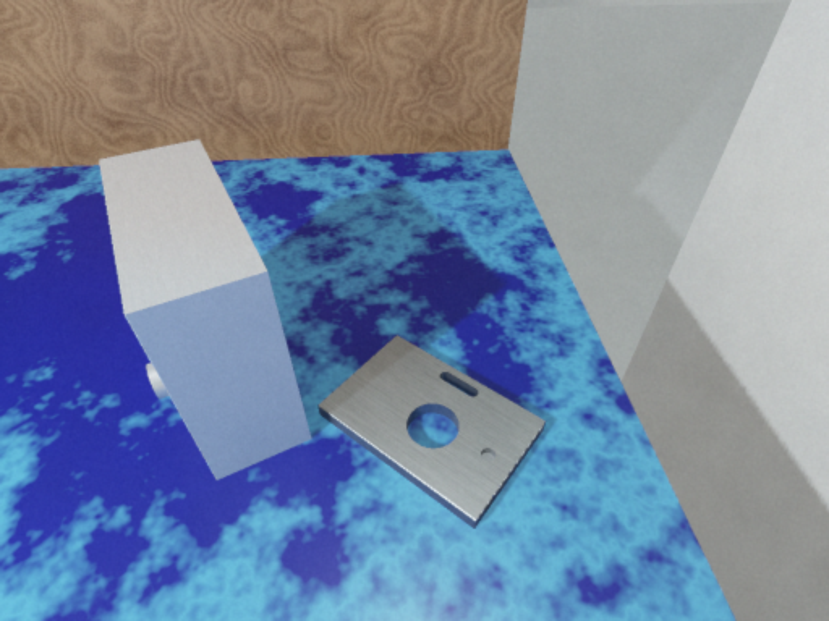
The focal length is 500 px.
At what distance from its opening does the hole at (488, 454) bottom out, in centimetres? 0.6
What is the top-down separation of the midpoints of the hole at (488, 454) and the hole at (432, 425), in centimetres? 4.6
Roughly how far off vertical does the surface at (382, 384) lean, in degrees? 90
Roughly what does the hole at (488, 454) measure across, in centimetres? 1.1
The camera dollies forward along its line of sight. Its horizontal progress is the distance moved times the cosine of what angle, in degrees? 43
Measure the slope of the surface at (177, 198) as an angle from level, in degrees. 0
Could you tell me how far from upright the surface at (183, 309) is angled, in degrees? 0
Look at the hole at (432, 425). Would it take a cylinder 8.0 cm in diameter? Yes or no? no
